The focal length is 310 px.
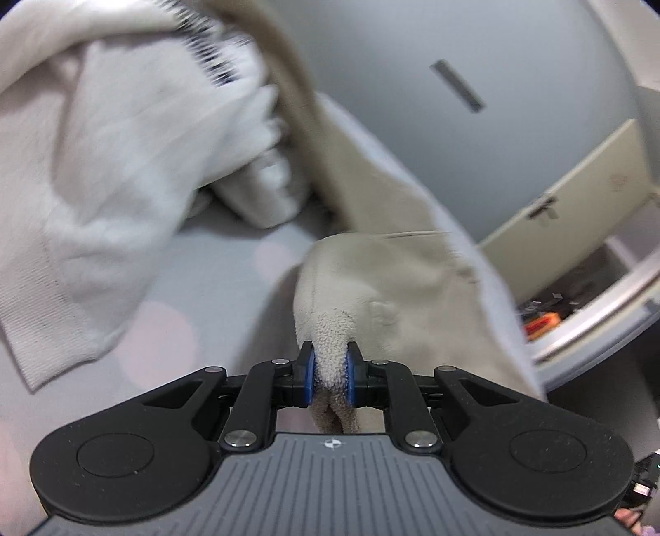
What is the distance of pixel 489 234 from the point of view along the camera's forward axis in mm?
2053

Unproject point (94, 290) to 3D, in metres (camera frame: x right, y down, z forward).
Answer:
(-0.145, 0.010, 0.142)

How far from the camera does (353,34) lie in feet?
4.760

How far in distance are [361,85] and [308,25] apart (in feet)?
1.776

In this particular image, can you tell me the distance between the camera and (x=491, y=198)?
1.904 meters

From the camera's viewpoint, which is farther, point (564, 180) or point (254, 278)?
point (564, 180)

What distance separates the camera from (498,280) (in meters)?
1.337

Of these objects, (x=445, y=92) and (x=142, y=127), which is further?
(x=445, y=92)

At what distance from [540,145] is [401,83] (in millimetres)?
1049

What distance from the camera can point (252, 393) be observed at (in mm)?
81

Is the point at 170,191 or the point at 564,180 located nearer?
the point at 170,191

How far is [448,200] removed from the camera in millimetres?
1978

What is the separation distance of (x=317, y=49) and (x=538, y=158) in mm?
1650

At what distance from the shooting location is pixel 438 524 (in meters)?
0.037

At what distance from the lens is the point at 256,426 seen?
65mm

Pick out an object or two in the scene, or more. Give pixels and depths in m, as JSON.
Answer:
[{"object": "white sweatshirt", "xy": [103, 186], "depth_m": 0.138}]

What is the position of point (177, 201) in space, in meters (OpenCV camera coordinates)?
(-0.112, -0.053, 0.194)

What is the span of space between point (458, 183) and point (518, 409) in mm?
2111
